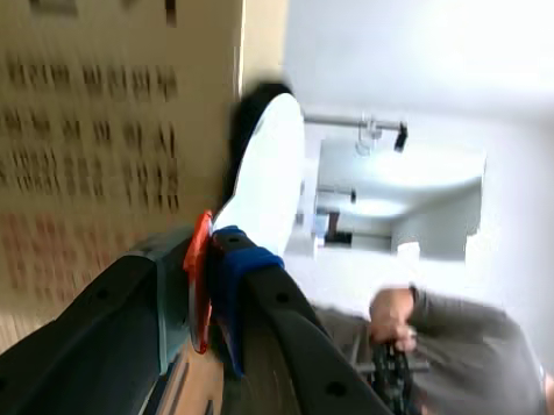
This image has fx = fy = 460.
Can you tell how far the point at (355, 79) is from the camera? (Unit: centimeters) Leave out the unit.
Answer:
220.4
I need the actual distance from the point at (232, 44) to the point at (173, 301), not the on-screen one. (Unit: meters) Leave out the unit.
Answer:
0.071
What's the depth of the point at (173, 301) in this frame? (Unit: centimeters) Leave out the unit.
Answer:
10.5
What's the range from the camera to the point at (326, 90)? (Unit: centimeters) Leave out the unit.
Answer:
235.5
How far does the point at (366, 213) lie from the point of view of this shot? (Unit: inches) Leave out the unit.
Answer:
104.9
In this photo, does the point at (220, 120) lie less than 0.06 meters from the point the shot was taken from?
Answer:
no
